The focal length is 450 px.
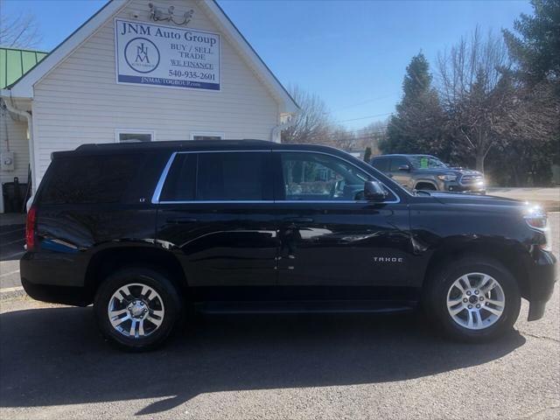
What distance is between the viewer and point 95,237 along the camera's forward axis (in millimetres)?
4234

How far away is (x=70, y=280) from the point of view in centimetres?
430

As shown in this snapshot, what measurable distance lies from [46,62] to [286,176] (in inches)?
294

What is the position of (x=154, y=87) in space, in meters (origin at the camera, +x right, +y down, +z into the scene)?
(-2.96, -2.89, 10.64)

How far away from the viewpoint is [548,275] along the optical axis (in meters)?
4.24

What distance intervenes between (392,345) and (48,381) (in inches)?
121

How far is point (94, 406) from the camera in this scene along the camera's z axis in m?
3.37

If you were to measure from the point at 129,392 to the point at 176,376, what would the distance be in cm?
40

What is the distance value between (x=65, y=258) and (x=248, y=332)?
1.96 metres

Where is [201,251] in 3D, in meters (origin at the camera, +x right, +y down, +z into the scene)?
(-0.73, 0.39, 4.19)

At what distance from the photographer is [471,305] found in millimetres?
4285

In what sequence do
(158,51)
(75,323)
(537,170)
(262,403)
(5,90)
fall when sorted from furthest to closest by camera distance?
(537,170) → (158,51) → (5,90) → (75,323) → (262,403)

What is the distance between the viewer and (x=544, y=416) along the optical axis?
3.11m

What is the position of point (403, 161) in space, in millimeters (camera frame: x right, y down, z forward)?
(4631, -1816, 16906)

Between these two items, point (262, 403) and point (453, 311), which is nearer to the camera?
point (262, 403)

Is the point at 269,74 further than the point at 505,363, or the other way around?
the point at 269,74

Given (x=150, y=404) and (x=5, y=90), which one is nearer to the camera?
(x=150, y=404)

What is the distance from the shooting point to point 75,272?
14.0 ft

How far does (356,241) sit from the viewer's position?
4168 mm

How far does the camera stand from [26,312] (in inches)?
219

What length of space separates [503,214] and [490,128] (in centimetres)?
1956

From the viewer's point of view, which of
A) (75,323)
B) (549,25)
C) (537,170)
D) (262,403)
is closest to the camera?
(262,403)

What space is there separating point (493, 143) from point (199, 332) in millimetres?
22472
